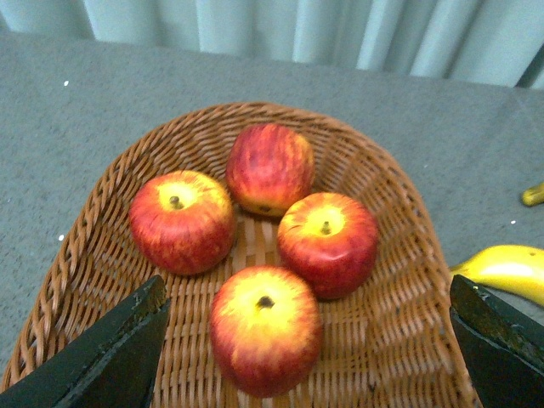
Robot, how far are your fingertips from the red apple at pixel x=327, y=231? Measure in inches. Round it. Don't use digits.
Five inches.
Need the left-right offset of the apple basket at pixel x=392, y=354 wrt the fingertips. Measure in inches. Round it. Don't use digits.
Three inches to the right.
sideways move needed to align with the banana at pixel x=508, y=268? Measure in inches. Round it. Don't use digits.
Seven inches to the right.
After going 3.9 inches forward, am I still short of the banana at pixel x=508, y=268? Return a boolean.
True
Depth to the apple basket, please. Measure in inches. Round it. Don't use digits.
Nine inches.
